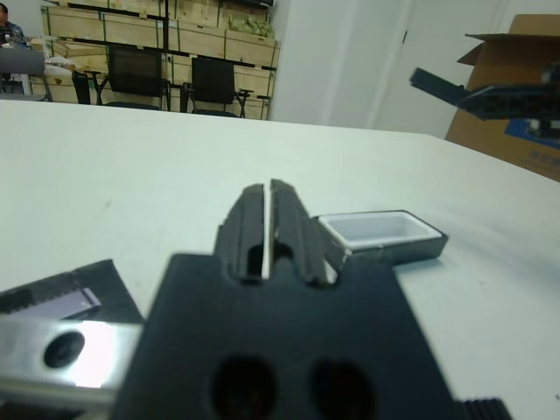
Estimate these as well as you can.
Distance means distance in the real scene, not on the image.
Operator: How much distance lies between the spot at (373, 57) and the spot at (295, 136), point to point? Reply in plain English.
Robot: The spot at (373, 57) and the spot at (295, 136) sit about 2.342 metres from each other.
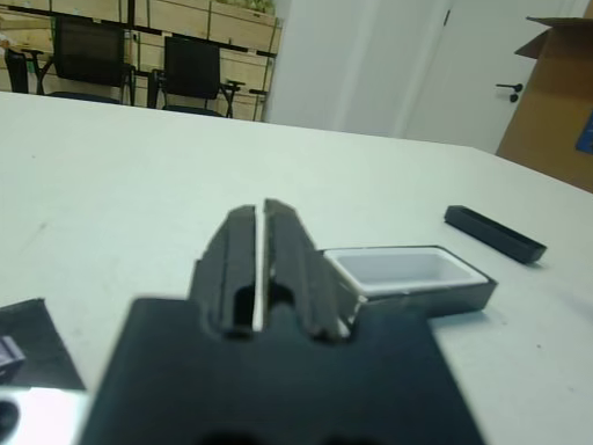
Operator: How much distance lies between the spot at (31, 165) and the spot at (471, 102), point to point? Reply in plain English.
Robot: The spot at (31, 165) and the spot at (471, 102) sit about 2.559 metres from each other.
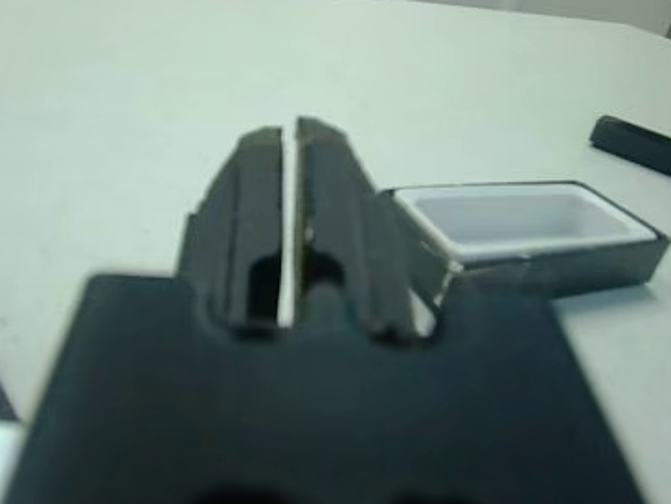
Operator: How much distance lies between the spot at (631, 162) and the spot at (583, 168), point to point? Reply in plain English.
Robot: The spot at (631, 162) and the spot at (583, 168) sit about 0.044 metres from each other.
